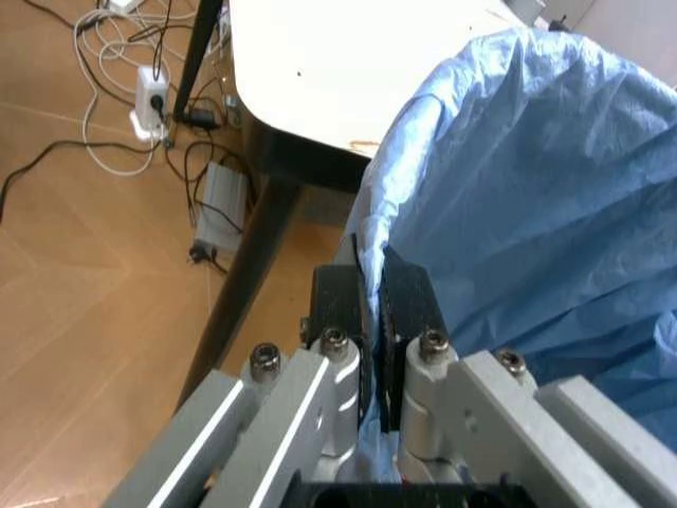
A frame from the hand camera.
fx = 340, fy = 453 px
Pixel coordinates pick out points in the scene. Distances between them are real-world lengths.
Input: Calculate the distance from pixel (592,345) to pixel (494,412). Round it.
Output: around 19 cm
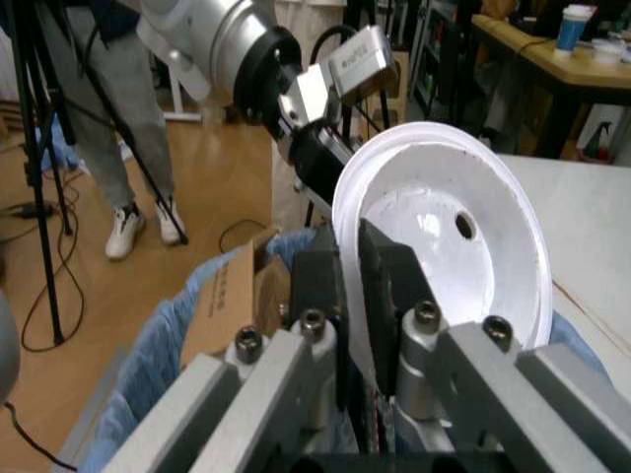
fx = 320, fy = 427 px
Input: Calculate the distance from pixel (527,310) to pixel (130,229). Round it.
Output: around 165 cm
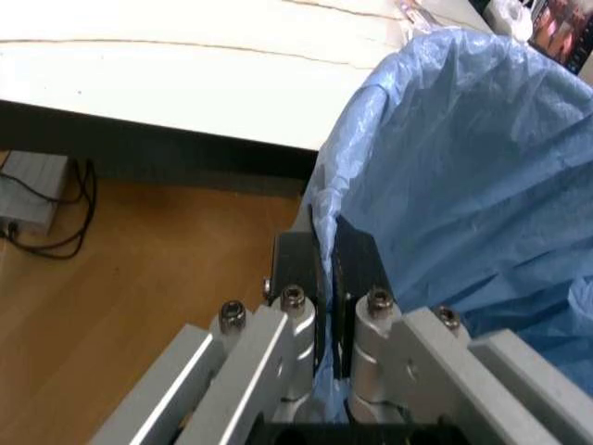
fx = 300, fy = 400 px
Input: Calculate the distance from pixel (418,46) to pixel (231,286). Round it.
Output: around 93 cm
